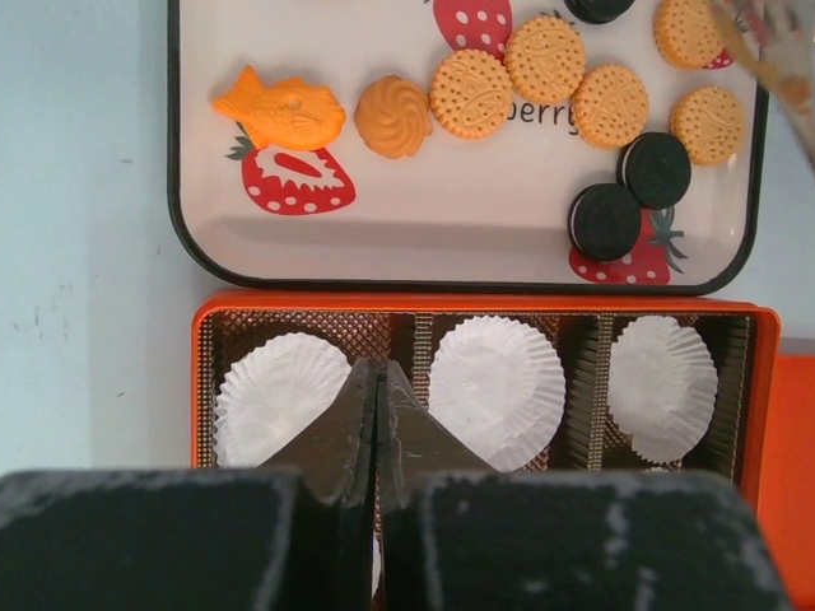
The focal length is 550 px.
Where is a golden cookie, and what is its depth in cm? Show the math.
Pixel: (473, 83)
Opposite edges: (471, 50), (471, 138)
Apparent size = 138 - 50 = 88 px
Real size: about 4.7 cm
Distance = focal length * real size / apparent size = 550 * 4.7 / 88 = 29.4 cm
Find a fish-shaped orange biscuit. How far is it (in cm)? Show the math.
Pixel: (288, 113)
Opposite edges: (218, 98), (342, 126)
Apparent size = sqrt((342 - 218)^2 + (126 - 98)^2) = 127 px
Real size: about 6.2 cm
Distance = focal length * real size / apparent size = 550 * 6.2 / 127 = 26.9 cm
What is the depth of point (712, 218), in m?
0.357
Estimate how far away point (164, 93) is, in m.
0.270
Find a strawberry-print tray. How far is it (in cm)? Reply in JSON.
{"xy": [334, 217], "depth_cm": 29.5}
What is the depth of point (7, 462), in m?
0.270
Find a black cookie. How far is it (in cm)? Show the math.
Pixel: (604, 215)
Opposite edges: (604, 183), (604, 261)
Apparent size = 261 - 183 = 78 px
Real size: about 4.6 cm
Distance = focal length * real size / apparent size = 550 * 4.6 / 78 = 32.4 cm
